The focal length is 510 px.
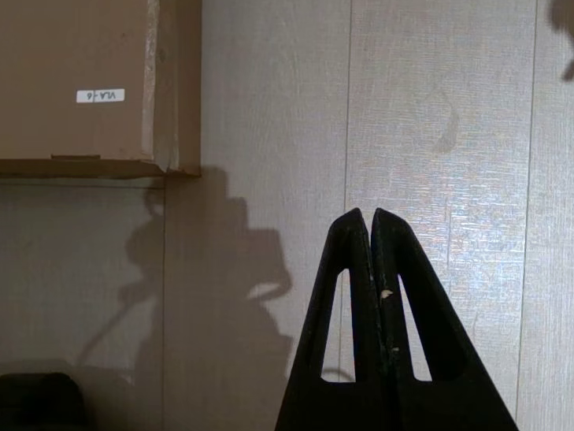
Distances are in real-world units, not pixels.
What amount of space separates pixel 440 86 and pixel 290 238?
0.739 feet

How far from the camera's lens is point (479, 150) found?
0.52 m

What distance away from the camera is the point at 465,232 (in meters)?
0.53

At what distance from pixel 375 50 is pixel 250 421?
0.43 m

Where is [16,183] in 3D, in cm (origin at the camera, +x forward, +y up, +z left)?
(59.7, 3.4, 30.2)

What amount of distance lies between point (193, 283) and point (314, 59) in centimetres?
27.6

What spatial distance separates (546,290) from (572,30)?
27.1 cm

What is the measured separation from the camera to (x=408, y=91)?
534 millimetres

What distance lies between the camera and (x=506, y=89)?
0.52 meters

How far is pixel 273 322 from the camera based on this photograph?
0.56 m

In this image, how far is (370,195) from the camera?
53.7 centimetres

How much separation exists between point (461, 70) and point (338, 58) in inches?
5.08

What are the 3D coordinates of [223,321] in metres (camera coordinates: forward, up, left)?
(0.569, -0.118, 0.070)

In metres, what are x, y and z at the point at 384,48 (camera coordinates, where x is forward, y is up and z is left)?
(0.537, 0.175, -0.104)

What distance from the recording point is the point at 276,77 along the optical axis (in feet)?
1.81

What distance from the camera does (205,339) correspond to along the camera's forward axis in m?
0.57

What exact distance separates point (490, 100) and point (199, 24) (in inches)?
12.50

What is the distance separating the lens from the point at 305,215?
0.55 m
